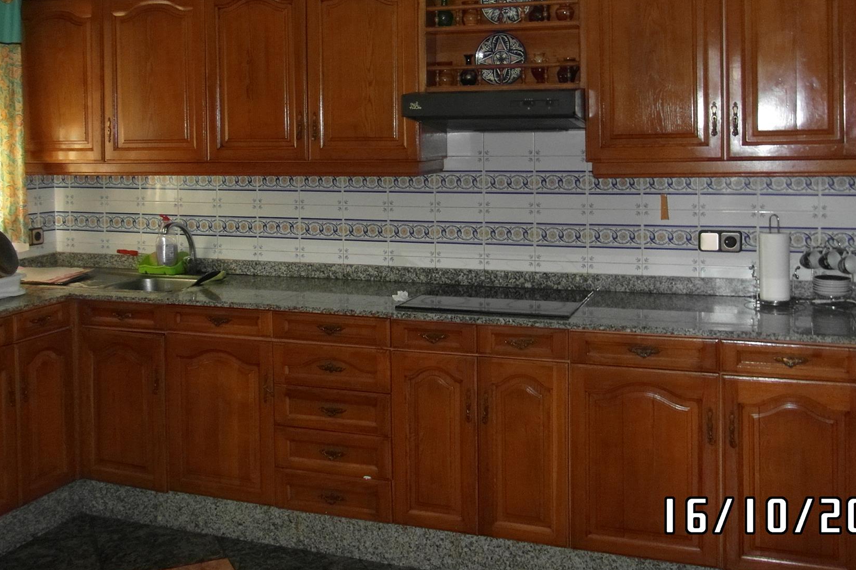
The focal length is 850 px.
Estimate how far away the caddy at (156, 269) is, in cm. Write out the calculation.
Edge pixels: (136, 265), (189, 262)
Actual size ≈ 23.5 cm
Size in pixels = √((189 − 136)² + (265 − 262)²) = 53 px
Depth = focal length × actual size / size in pixels = 850 × 23.5 / 53 = 376.9 cm
